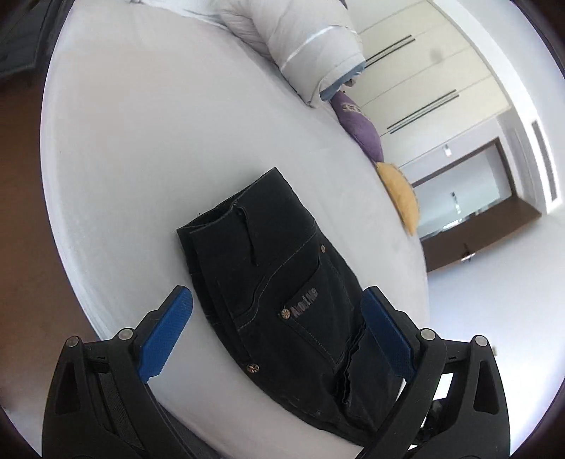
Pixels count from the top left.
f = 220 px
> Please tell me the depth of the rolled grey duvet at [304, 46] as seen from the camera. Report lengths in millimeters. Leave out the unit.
459
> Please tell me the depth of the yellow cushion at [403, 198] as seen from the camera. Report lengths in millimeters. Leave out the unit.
1056
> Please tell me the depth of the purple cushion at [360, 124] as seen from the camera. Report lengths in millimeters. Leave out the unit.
935
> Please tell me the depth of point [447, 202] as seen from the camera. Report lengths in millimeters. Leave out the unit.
3086
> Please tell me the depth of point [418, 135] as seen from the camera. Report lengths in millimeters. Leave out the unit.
2433
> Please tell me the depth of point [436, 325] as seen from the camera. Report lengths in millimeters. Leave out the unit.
1722
